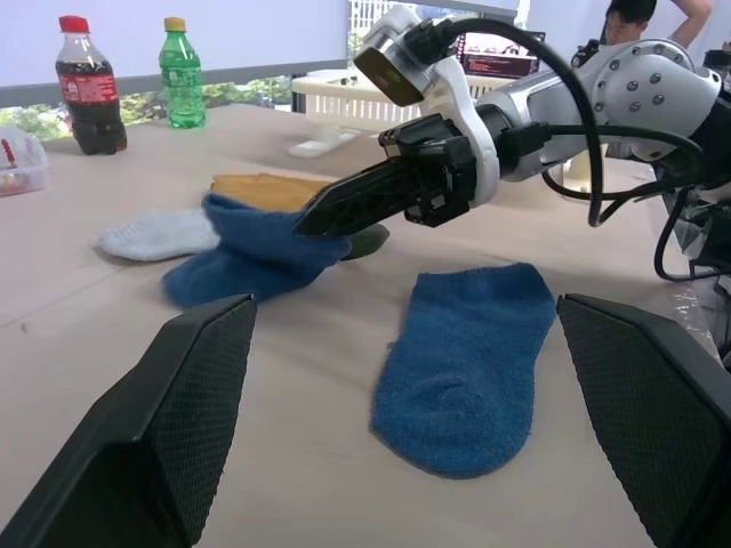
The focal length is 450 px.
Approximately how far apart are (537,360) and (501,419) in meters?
0.059

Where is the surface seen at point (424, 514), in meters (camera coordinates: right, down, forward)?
(0.023, 0.091, 0.171)

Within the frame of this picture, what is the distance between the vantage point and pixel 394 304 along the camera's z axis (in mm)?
300

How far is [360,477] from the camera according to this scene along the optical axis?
0.184m

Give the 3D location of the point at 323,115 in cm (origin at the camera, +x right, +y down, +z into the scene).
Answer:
(-4.8, -18.9, 53.2)

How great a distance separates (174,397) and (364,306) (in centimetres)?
23.4

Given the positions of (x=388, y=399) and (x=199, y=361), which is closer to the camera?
(x=199, y=361)

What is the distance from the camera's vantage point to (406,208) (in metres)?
0.270

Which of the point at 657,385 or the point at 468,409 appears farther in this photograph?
the point at 468,409

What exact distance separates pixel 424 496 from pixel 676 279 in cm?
28.1

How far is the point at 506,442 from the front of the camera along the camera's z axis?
0.200m

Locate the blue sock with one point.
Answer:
(257, 248)

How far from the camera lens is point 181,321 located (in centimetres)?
7.9

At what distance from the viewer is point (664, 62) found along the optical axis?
0.246 m

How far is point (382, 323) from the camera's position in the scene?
281 mm

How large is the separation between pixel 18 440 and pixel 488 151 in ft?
0.863

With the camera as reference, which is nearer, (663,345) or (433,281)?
(663,345)

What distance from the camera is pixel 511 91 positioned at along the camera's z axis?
267mm
